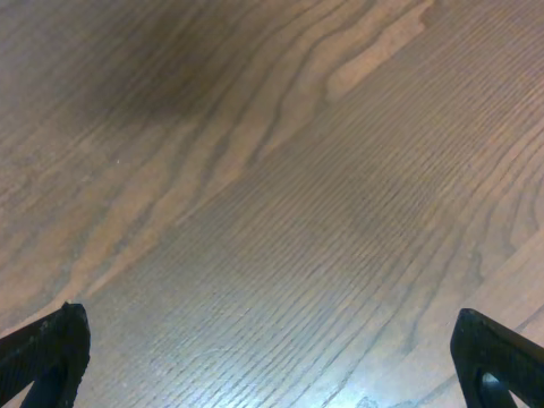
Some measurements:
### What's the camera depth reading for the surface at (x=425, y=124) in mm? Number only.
285

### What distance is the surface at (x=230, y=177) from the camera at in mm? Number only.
266

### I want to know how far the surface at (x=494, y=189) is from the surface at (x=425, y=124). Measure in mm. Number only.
75

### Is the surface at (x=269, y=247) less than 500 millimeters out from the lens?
yes

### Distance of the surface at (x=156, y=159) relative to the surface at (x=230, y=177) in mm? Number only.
54

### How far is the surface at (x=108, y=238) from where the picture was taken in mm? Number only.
253

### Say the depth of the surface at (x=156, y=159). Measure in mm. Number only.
261

